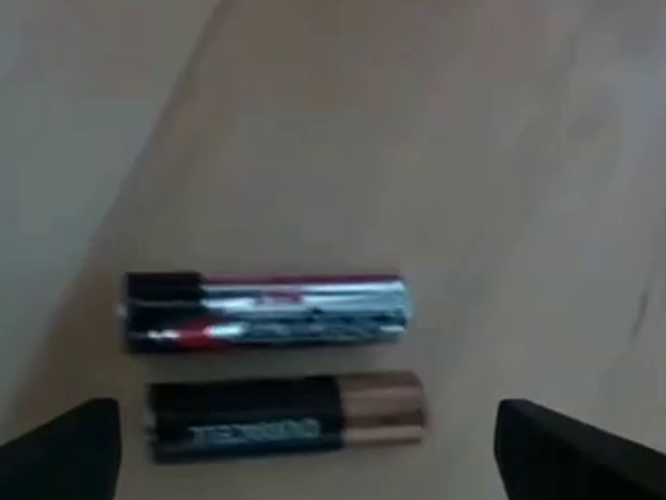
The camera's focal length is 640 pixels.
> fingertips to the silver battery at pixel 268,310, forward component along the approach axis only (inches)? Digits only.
0.3
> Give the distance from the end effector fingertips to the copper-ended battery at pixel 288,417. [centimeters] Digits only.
0.3
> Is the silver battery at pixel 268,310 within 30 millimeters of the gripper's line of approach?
Yes.
